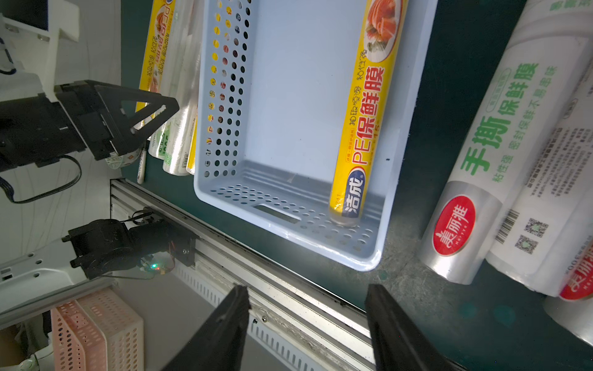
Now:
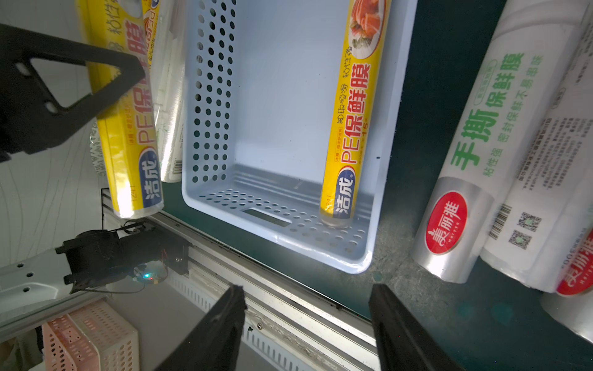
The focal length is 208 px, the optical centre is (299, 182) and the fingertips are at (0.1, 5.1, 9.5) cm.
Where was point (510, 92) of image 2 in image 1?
[523, 101]
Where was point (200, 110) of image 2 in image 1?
[213, 106]
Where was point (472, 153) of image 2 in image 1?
[482, 159]
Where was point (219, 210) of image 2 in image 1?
[230, 204]
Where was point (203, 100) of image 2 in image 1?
[216, 96]
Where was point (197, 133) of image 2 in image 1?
[209, 129]
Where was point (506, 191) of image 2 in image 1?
[514, 197]
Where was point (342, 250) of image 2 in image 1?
[351, 248]
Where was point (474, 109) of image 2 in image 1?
[486, 116]
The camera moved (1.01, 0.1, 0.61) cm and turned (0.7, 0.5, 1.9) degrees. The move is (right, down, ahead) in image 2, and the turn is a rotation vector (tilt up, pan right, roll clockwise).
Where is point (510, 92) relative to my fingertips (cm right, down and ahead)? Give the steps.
In image 1: (523, 101)
Lens distortion: small
With the camera's turn undone = (523, 101) rotated by (-0.7, -0.5, -1.9) degrees = (515, 97)
Shift in x = 515 − 510 = 5 px, too small to triangulate
Depth by eye ≈ 14.8 cm
Right of the camera ≈ 15.0 cm
Down from the camera ≈ -5.9 cm
From the fingertips = (right, down, depth) − fingertips = (15.0, -5.9, 14.8) − (0.1, 5.1, 9.5) = (14.9, -11.0, 5.3) cm
Would closing now pinch that exact spot? no
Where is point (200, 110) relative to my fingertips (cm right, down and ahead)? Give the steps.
In image 1: (213, 106)
Lens distortion: small
With the camera's turn undone = (213, 106) rotated by (-0.7, -0.5, -1.9) degrees = (209, 112)
Shift in x = 209 − 200 = 9 px, too small to triangulate
Depth by eye ≈ 27.6 cm
Right of the camera ≈ -13.2 cm
Down from the camera ≈ -8.9 cm
From the fingertips = (right, down, depth) − fingertips = (-13.2, -8.9, 27.6) − (0.1, 5.1, 9.5) = (-13.3, -14.0, 18.1) cm
Would closing now pinch that exact spot? no
